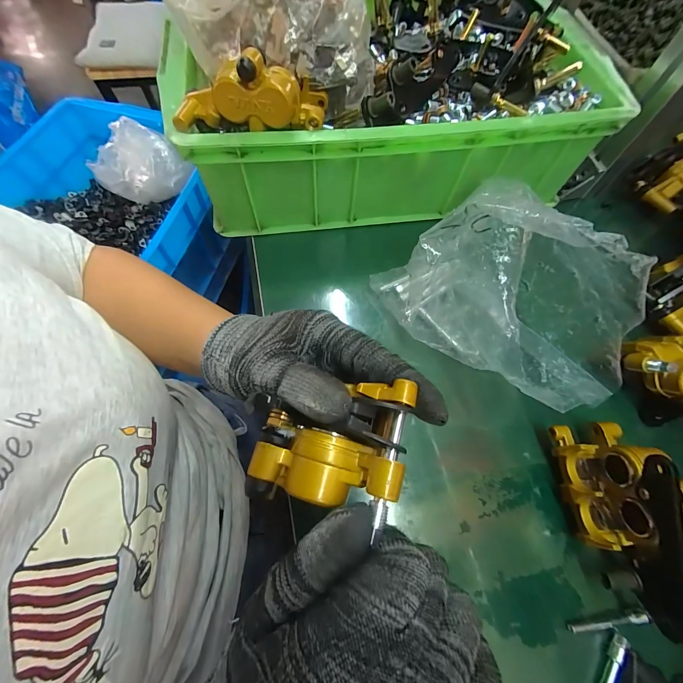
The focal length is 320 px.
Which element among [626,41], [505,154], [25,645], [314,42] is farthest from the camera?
[626,41]

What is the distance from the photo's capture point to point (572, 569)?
24.0 cm

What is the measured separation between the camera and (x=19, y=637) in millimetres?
121

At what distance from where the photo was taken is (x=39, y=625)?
126mm

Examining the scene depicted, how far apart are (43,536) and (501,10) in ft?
1.90

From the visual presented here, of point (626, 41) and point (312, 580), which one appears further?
point (626, 41)

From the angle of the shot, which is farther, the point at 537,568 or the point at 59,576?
the point at 537,568

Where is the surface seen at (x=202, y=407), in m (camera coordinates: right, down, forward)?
(-0.152, 0.072, 0.347)

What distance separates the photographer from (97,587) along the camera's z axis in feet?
0.47

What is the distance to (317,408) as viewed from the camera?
0.14m

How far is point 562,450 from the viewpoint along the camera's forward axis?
0.829 ft

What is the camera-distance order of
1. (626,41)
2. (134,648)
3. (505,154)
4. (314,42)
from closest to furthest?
(134,648), (314,42), (505,154), (626,41)

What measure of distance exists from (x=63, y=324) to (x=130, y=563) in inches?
5.05

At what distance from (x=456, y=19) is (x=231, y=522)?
574mm

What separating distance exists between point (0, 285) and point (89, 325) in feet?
0.13

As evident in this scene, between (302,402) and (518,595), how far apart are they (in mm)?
232

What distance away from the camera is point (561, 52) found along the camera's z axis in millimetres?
301

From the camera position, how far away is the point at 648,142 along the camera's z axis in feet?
1.12

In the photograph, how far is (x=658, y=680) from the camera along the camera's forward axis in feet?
0.66

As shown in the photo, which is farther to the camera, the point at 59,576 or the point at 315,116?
the point at 315,116

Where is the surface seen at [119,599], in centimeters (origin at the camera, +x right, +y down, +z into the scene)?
(-10.5, 12.2, 15.0)

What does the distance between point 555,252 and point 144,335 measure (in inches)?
13.27

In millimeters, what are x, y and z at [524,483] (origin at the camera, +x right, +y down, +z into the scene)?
(152, 118, 265)
